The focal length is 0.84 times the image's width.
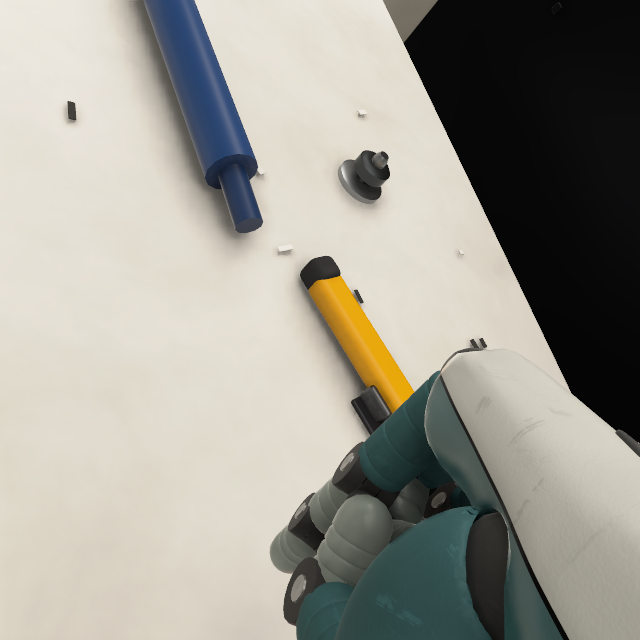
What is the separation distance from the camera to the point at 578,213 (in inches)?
40.44

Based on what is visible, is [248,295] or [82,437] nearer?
[82,437]

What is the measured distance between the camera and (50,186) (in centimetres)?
44.1

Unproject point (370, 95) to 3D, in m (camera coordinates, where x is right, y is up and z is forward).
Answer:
(0.077, 0.343, 0.830)

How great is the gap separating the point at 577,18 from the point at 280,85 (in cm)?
68.6

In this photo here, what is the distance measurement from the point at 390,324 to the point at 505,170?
0.71m

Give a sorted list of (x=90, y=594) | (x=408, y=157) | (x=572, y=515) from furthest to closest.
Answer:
1. (x=408, y=157)
2. (x=90, y=594)
3. (x=572, y=515)

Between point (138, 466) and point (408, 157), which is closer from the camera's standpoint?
point (138, 466)

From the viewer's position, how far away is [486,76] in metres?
1.19

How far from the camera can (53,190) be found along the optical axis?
17.37 inches

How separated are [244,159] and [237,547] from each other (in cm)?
34.3

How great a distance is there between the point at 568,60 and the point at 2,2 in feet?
3.16

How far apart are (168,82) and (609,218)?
798 mm

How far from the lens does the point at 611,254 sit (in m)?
0.98

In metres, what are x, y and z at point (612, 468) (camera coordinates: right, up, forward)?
(0.047, -0.024, 0.087)

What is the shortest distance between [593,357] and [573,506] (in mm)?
1037

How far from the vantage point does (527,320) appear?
777 mm

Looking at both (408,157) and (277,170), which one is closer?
(277,170)

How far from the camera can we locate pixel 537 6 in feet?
3.59

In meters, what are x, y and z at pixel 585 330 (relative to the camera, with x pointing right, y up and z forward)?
(0.497, -0.020, 1.016)

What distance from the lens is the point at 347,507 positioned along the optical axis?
146mm

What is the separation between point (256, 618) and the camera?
0.37 metres

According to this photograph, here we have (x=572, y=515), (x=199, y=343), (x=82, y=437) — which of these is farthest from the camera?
(x=199, y=343)
